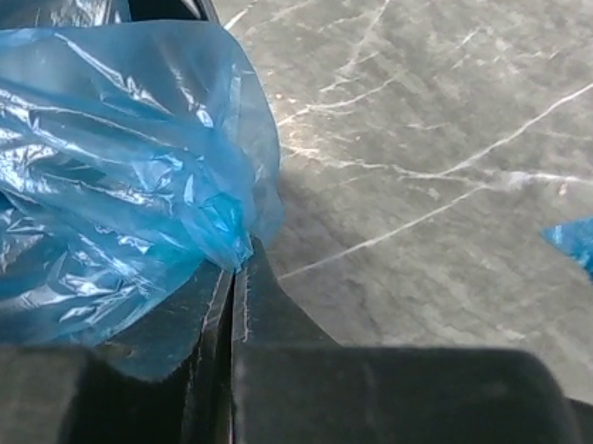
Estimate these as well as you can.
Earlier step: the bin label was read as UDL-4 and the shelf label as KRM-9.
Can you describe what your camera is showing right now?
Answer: Dark gripper jaws are at a crumpled, see-through blue plastic bag or film above a grey marble-patterned surface, with a bit of something blue at the right edge.
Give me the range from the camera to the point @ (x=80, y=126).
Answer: From the viewpoint of this photo, the point @ (x=80, y=126) is 0.131 meters away.
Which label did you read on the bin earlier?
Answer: UDL-4
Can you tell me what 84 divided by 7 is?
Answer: 12
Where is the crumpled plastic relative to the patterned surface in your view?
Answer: The crumpled plastic is over the left part of the patterned surface, at the tips of my gripper.
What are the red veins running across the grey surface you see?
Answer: The veins are whitish, not red.
